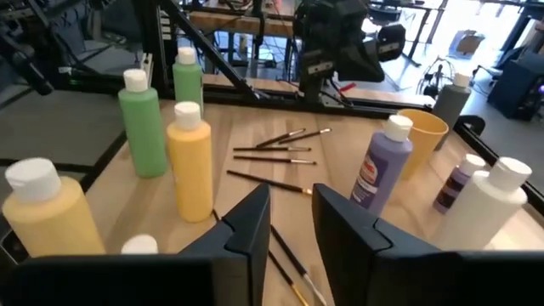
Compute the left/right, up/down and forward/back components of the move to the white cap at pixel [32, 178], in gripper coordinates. left by 179 mm, down by 30 mm and forward by 78 mm
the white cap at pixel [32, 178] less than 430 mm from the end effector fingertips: yes
